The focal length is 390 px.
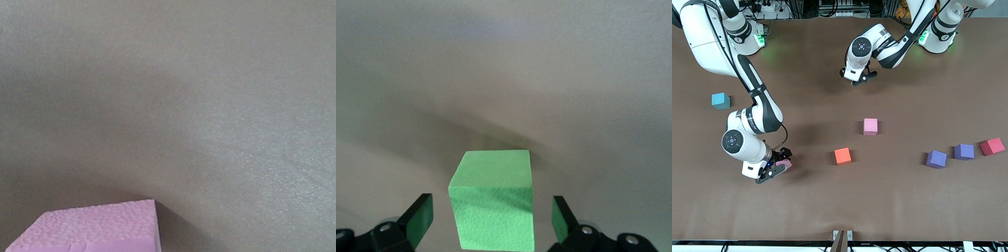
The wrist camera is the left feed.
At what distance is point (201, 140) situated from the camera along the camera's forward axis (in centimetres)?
20.1

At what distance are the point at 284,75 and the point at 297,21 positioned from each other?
27 millimetres

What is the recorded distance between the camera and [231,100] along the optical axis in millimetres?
200

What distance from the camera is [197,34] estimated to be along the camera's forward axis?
199 millimetres

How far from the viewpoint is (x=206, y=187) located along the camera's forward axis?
0.202 meters

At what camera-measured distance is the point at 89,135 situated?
0.200 metres

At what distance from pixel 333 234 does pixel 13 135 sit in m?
0.172

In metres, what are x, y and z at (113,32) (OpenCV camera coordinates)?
(-0.028, -0.048, 0.199)

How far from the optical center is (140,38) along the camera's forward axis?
0.199 m

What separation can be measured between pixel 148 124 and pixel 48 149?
2.16 inches

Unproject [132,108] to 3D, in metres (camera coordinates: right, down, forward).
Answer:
(-0.019, -0.009, 0.200)

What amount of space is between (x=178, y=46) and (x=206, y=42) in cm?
1.3

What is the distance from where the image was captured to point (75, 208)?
20.0 centimetres

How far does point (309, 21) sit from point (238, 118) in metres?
0.058

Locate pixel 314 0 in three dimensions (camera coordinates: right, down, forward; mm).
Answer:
(70, -61, 200)

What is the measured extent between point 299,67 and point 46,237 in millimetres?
144

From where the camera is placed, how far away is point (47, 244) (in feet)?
0.468

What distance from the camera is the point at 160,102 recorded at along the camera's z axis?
200 millimetres
